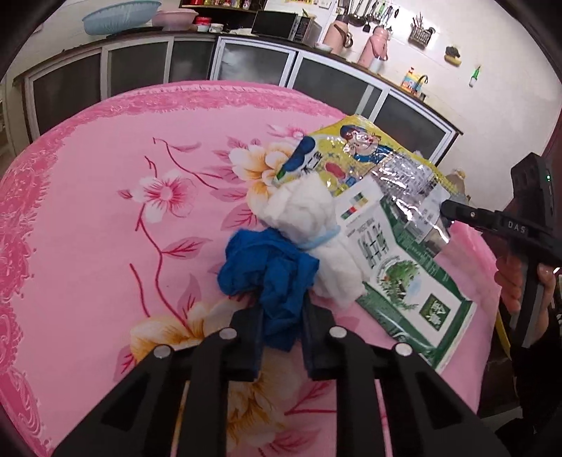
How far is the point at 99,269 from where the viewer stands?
0.349ft

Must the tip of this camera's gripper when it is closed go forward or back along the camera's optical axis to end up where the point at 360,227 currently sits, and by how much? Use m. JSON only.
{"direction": "forward", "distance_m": 0.034}

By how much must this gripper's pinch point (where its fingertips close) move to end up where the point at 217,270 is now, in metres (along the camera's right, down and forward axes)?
(-0.042, -0.014, 0.008)

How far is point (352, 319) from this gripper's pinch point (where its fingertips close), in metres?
0.058

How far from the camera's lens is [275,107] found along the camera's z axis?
0.396 meters

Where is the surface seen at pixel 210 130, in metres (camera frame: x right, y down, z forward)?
(-0.096, -0.148, 0.258)

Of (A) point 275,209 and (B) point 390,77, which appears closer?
(A) point 275,209

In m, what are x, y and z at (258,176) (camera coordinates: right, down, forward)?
(-0.023, -0.065, 0.218)

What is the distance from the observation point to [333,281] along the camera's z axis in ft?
0.391

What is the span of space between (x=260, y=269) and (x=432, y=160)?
1.486 metres

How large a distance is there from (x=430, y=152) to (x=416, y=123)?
0.219m

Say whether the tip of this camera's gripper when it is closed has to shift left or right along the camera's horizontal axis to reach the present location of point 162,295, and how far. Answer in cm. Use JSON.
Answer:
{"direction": "left", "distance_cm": 7.3}

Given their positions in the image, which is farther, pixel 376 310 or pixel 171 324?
pixel 376 310

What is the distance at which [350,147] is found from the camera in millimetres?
211

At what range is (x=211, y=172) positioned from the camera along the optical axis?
20.1 cm

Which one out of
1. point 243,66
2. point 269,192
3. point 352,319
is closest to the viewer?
point 352,319

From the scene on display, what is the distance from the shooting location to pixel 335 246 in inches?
4.54

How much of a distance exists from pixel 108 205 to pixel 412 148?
4.965ft

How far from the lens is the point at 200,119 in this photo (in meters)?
0.274

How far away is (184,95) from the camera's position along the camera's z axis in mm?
335

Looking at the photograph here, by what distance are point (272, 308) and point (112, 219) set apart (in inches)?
5.59

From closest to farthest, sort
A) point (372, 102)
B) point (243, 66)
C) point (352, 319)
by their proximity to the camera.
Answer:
point (352, 319) < point (372, 102) < point (243, 66)

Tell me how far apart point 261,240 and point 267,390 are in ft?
0.279

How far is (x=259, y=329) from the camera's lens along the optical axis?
0.082 metres

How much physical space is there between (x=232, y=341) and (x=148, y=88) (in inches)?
21.80

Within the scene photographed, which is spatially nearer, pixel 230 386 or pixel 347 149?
pixel 230 386

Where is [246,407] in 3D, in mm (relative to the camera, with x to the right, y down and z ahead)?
(-19, 90, 89)
